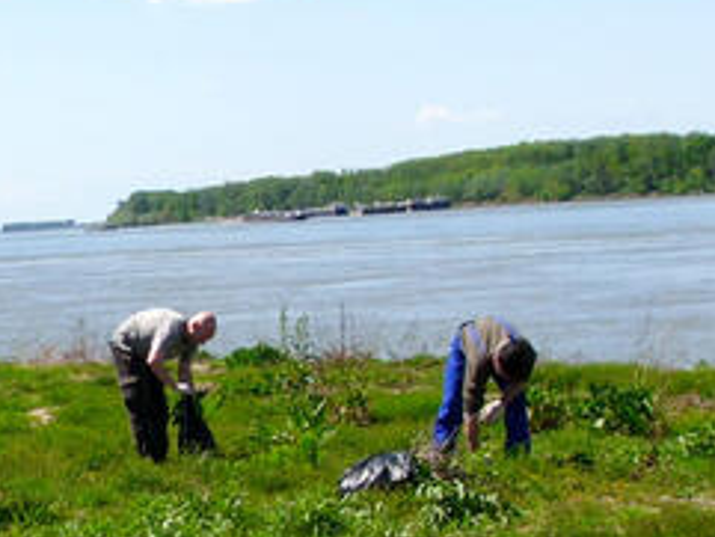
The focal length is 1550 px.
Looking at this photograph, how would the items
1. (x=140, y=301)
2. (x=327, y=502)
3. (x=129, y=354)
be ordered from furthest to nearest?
(x=140, y=301) > (x=129, y=354) > (x=327, y=502)

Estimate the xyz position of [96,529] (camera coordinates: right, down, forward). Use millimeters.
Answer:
(-1688, 1688, 9899)

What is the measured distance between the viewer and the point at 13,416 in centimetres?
1667

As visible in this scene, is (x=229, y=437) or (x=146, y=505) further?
(x=229, y=437)

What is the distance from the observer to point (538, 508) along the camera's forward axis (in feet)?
35.5

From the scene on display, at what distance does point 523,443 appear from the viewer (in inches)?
489

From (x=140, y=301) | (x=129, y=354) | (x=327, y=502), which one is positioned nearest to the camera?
(x=327, y=502)

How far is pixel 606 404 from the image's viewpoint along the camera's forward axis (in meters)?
14.9

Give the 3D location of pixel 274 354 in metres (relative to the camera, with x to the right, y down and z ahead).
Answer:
(-1.14, 1.18, 21.12)

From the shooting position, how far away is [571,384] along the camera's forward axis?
18553mm

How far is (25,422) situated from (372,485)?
6.22m

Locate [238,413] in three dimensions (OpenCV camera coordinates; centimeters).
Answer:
(-124, 152, 1616)

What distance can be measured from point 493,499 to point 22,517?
11.1 feet

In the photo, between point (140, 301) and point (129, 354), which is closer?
point (129, 354)

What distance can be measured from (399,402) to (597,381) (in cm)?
302

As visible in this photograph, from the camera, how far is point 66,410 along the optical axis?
17015 mm

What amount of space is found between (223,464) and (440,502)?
2.83m

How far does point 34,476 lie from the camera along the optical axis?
41.4ft

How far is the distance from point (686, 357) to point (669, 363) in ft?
7.93

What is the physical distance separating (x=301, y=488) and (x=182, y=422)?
1535 millimetres

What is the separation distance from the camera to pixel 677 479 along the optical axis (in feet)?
39.3

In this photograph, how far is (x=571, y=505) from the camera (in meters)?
11.0
